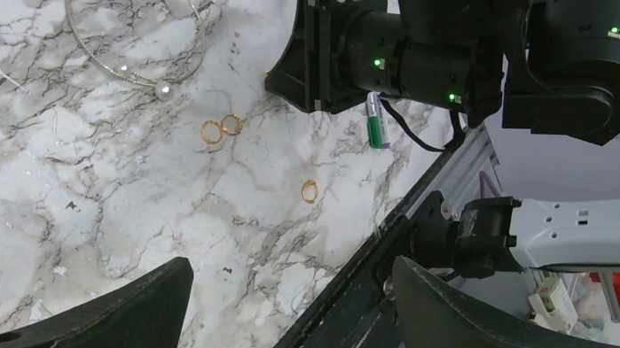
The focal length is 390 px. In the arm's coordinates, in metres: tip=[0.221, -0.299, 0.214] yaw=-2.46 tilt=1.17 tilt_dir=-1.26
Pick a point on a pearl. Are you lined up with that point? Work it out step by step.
Pearl: at (163, 88)
Going straight down, the gripper lands at: (133, 272)
Error right in the picture ≈ 0.009 m
Error up in the picture ≈ 0.149 m
Picture right, in the arm's axes = (cos(yaw), sin(yaw)) = (cos(-2.46), sin(-2.46)) = (-0.777, -0.630)
Picture up, in the arm's axes = (-sin(yaw), cos(yaw)) = (0.630, -0.777)
Move = error right × picture right + error up × picture up = 0.009 × (-0.777, -0.630) + 0.149 × (0.630, -0.777) = (0.087, -0.121) m
New position = tip + move = (0.221, -0.299) + (0.087, -0.121) = (0.308, -0.420) m
Length of the move = √(0.087² + (-0.121)²) = 0.149 m
Lined up (within 0.02 m)? 0.149 ≥ 0.02, so no
